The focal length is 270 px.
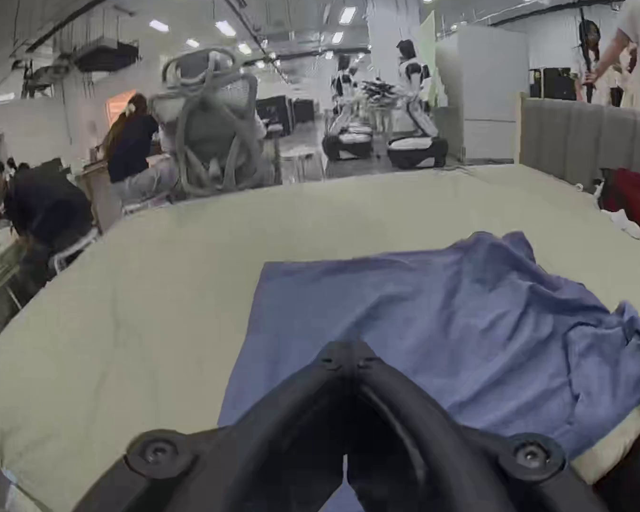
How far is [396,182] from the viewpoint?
3.185ft

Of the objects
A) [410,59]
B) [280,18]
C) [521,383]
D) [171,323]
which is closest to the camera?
[521,383]

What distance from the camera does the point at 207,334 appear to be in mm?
406

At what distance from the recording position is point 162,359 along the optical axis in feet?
1.186

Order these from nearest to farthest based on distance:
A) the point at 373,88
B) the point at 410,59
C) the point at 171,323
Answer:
the point at 171,323 < the point at 410,59 < the point at 373,88

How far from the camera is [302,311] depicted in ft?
1.398

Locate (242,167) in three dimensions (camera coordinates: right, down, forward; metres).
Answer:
(-0.388, -0.427, 1.242)

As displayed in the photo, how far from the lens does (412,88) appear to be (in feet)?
7.882

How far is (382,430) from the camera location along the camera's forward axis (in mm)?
75

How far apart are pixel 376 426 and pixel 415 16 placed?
664.5 cm

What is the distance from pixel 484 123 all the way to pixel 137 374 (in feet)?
11.810

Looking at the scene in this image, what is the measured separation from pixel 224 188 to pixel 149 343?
0.955m

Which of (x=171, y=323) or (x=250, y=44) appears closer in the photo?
(x=171, y=323)

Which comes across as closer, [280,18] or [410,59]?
[410,59]

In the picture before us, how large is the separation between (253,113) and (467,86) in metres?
2.679

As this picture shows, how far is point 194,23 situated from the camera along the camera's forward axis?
15.075ft

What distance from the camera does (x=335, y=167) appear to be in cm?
334.5

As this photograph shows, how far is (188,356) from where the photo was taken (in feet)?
1.204

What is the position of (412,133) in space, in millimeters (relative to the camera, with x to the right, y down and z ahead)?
(1192, -1597, 3128)

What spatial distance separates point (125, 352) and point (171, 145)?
3.551 feet

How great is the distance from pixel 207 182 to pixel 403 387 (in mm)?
1296

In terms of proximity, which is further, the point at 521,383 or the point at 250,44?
the point at 250,44

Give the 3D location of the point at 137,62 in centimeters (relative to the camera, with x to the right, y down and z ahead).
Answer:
(-461.7, -451.9, 445.0)
